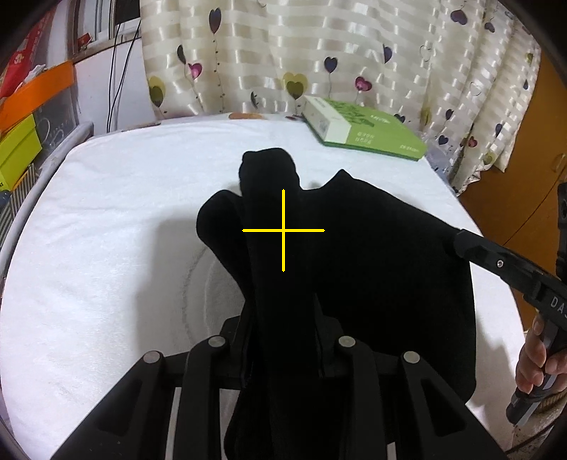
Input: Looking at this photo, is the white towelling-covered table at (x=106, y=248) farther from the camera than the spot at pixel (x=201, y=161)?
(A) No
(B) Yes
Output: (A)
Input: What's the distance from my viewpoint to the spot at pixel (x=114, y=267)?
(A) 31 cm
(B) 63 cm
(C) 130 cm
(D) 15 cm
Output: (D)
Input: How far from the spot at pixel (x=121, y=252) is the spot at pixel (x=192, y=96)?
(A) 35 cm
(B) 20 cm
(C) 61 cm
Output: (A)
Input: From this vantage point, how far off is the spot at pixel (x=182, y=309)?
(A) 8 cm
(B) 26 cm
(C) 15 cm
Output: (C)
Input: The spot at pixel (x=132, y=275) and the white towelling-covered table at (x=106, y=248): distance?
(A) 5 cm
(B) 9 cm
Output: (A)
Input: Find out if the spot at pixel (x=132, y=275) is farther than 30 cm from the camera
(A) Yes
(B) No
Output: (B)
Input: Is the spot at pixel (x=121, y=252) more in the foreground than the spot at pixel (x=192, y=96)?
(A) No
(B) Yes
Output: (B)
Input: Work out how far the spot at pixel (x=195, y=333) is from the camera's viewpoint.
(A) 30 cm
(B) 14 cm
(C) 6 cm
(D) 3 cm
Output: (B)
